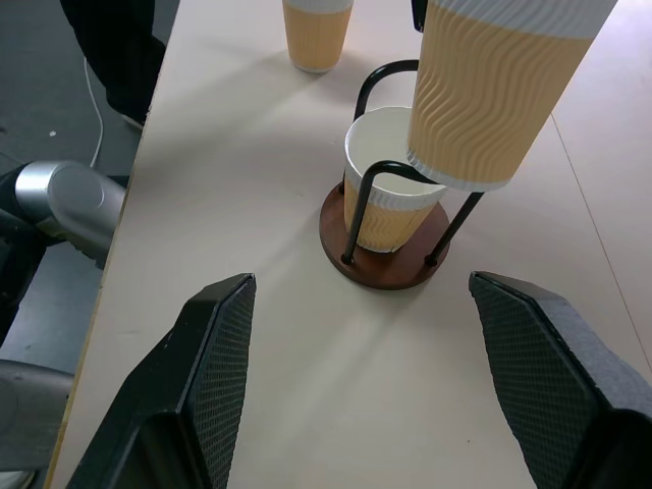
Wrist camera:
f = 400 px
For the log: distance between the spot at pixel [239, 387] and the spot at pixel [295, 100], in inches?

13.8 in

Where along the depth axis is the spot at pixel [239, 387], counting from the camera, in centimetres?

8.3 cm

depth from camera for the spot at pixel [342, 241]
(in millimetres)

296 mm

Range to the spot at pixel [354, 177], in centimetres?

23.5 cm

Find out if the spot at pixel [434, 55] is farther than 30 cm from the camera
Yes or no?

no

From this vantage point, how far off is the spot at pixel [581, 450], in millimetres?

62 mm

